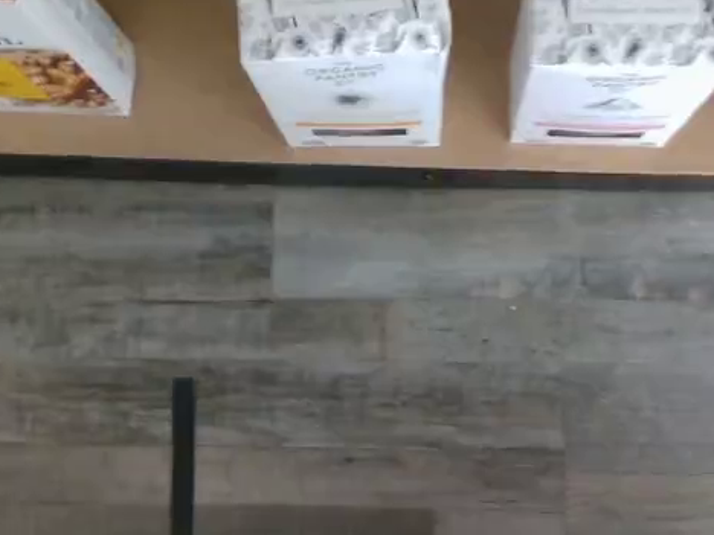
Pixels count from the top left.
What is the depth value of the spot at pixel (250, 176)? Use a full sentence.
The spot at pixel (250, 176) sits 799 millimetres from the camera.
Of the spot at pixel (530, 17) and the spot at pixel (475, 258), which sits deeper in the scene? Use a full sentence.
Of the spot at pixel (530, 17) and the spot at pixel (475, 258), the more remote from the camera is the spot at pixel (475, 258).
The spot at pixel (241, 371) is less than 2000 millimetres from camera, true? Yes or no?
yes
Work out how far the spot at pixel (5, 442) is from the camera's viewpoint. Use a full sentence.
From the viewpoint of this photo, the spot at pixel (5, 442) is 785 millimetres away.
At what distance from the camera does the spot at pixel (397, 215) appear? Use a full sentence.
In camera coordinates, the spot at pixel (397, 215) has a depth of 788 millimetres.
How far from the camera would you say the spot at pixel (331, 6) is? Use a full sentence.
The range from the camera to the spot at pixel (331, 6) is 546 millimetres.
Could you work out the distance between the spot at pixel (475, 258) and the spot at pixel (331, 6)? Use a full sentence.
As the crow flies, the spot at pixel (475, 258) to the spot at pixel (331, 6) is 294 millimetres.
